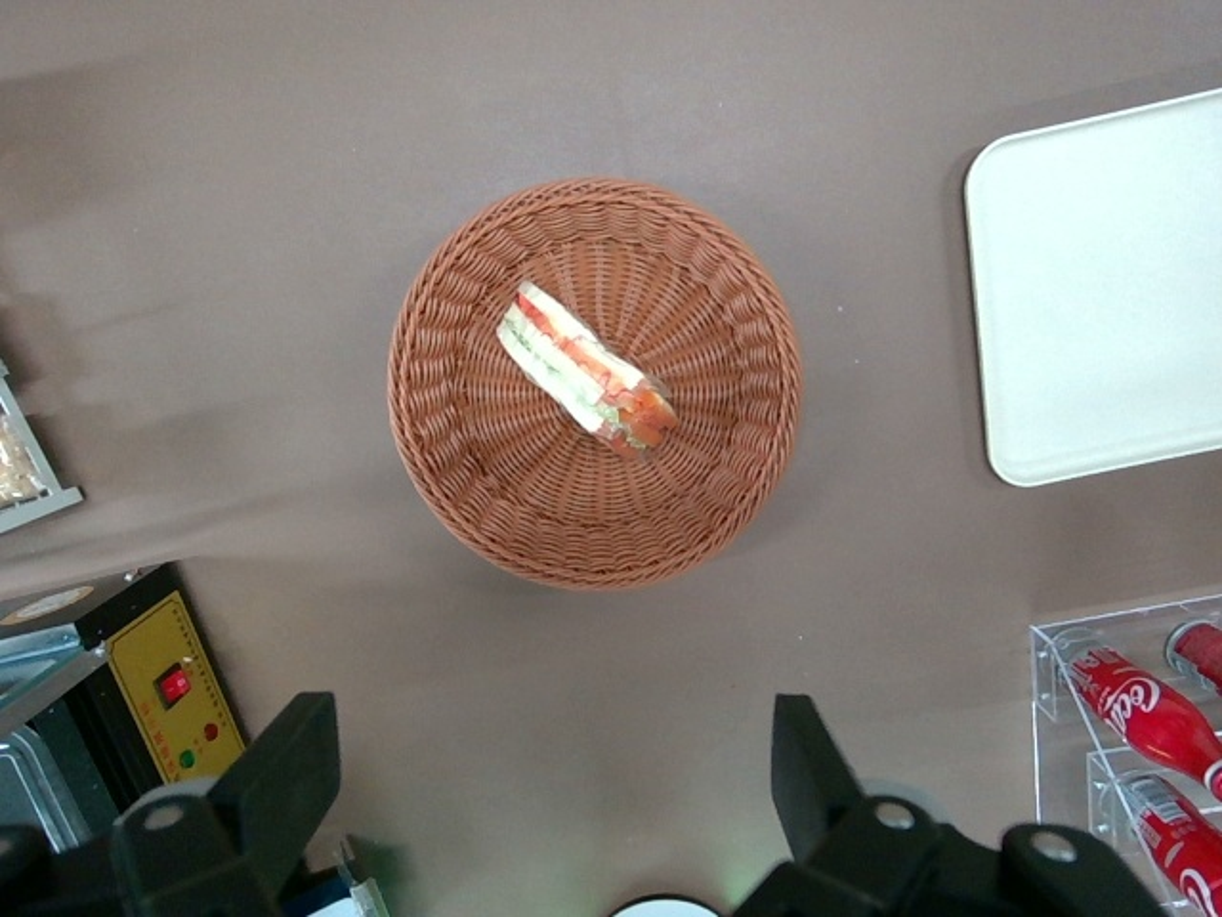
Query: Does the basket seen at column 468, row 461 surpass 0.1 meters in width? (Y/N)
Result: Y
Query: what depth is the basket seen at column 468, row 461 at
Answer in a sentence.
Result: Relative to the camera, the basket seen at column 468, row 461 sits at a depth of 0.577 meters.
